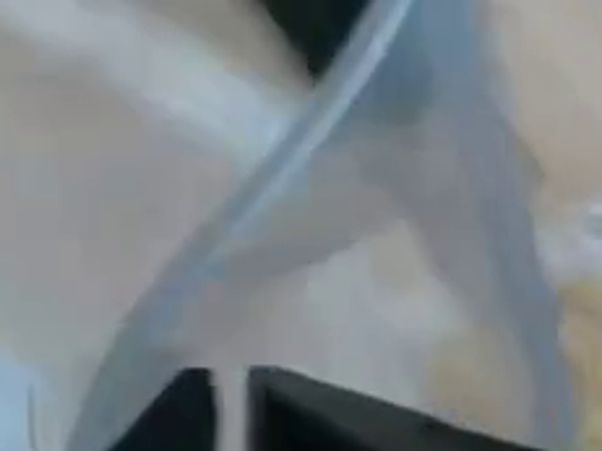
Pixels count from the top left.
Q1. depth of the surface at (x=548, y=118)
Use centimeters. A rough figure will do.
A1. Approximately 33 cm.

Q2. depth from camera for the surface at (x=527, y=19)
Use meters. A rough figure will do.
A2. 0.38 m or so.

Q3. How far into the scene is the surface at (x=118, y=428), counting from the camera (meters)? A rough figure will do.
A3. The camera is 0.24 m from the surface at (x=118, y=428).

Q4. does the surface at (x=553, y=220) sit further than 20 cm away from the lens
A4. yes

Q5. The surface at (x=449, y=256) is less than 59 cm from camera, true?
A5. yes

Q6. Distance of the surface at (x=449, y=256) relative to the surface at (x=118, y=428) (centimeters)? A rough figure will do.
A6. Estimated: 12 cm.

